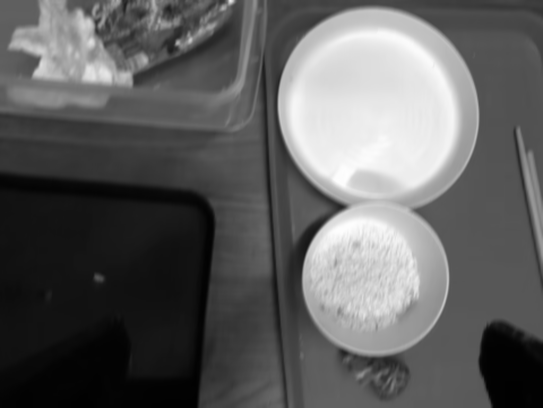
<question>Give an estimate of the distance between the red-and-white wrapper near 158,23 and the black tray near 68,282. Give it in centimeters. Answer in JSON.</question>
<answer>{"result_cm": 22.4}</answer>
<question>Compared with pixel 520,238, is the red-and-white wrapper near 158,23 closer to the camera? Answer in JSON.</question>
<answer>{"result": true}</answer>
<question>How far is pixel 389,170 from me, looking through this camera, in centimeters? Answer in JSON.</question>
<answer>{"result_cm": 33.6}</answer>
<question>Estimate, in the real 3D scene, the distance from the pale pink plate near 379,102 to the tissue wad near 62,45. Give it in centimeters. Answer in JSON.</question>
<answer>{"result_cm": 26.3}</answer>
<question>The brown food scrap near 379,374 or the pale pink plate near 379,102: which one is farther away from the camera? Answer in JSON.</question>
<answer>{"result": "pale pink plate"}</answer>
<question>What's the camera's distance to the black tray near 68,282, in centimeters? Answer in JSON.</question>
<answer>{"result_cm": 32.1}</answer>
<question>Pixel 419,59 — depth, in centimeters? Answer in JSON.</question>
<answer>{"result_cm": 34.3}</answer>
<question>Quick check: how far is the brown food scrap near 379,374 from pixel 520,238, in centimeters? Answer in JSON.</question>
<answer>{"result_cm": 19.7}</answer>
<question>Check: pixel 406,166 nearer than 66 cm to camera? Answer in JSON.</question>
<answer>{"result": true}</answer>
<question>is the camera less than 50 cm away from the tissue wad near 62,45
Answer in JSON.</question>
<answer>{"result": true}</answer>
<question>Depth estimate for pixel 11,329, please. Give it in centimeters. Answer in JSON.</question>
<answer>{"result_cm": 31.7}</answer>
